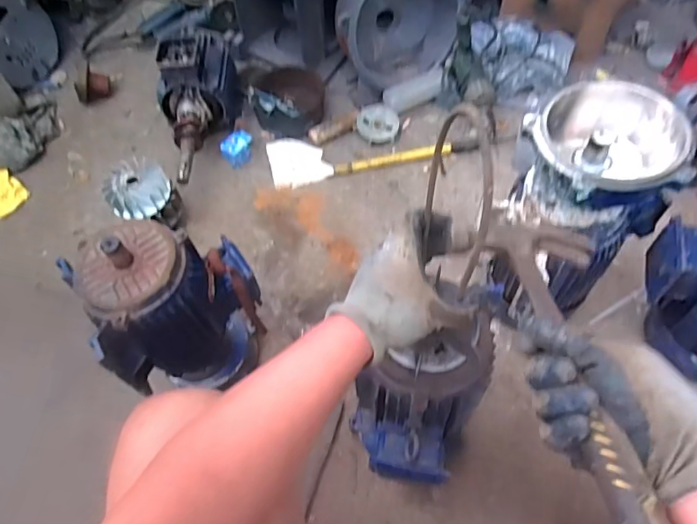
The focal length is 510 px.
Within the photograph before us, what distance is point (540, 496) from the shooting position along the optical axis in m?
0.876

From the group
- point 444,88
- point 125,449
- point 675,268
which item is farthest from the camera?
point 444,88

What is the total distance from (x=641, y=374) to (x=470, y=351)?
255mm

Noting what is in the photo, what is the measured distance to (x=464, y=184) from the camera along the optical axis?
48.32 inches

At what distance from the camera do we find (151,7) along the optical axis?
1.600 metres

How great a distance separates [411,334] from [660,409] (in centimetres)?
19.6

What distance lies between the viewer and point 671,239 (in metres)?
0.798

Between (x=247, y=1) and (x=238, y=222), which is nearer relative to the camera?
(x=238, y=222)

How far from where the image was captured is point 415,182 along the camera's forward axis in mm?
1224

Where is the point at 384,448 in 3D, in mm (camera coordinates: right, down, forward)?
(47, 251, 677)

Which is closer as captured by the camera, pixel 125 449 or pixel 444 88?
pixel 125 449

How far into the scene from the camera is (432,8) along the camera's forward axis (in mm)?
1419

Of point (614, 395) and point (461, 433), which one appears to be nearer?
point (614, 395)

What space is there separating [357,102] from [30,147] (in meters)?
0.843

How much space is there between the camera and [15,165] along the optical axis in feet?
4.012

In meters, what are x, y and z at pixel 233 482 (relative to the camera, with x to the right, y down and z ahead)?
(-0.084, 0.160, 0.358)

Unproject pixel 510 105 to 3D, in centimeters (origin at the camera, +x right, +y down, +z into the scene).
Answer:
(42.3, -40.9, 137.4)

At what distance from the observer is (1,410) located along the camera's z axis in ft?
4.151

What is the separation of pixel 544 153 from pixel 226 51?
0.937 metres

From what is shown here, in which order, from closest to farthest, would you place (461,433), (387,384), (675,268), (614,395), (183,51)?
(614,395) < (387,384) < (675,268) < (461,433) < (183,51)

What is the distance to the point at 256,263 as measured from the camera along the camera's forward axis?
113.1 cm

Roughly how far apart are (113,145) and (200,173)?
0.845ft

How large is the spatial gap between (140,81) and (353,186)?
71.5 centimetres
